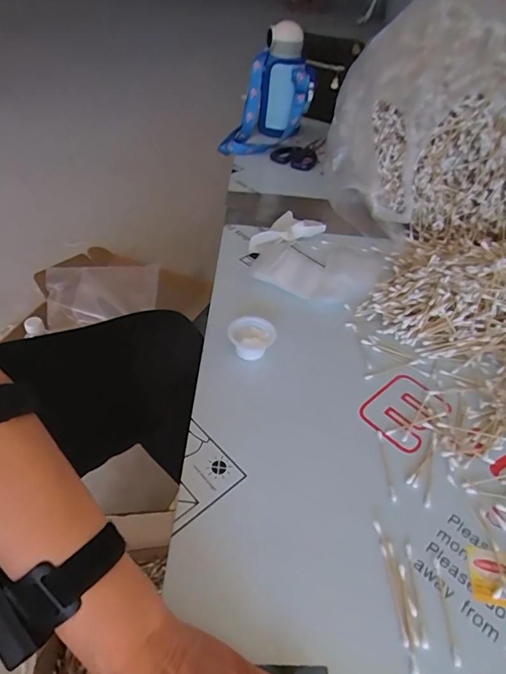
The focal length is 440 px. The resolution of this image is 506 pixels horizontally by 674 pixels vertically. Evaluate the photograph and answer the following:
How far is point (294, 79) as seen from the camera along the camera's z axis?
905mm

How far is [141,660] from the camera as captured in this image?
262 millimetres

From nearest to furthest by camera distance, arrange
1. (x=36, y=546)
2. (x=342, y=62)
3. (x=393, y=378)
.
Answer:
(x=36, y=546) < (x=393, y=378) < (x=342, y=62)

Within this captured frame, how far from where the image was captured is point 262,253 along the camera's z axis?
67.4cm

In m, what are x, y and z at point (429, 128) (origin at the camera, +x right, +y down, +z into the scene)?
(0.259, -0.307, 0.654)

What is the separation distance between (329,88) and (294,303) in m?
0.679

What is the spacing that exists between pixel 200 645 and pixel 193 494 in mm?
121

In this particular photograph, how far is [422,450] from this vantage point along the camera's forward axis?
44.3 centimetres

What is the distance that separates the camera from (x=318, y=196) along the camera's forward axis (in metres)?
0.797

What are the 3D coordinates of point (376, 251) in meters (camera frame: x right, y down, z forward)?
(0.188, -0.129, 0.675)

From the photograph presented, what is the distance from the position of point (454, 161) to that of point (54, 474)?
25.86 inches

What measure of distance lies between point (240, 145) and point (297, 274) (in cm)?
42.9

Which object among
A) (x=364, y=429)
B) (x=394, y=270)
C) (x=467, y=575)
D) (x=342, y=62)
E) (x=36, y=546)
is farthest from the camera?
(x=342, y=62)

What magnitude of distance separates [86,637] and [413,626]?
232 millimetres

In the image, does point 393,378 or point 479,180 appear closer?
point 393,378

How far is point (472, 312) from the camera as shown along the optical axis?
54.1 cm

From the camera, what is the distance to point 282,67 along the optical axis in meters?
0.915

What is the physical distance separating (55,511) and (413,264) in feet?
1.828

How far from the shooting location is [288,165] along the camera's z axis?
0.897 m

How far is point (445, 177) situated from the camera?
2.197 feet

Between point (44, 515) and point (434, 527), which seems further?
point (434, 527)

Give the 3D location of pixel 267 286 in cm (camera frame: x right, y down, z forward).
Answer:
(2.0, -6.8, 59.8)

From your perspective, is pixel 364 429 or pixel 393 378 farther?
pixel 393 378
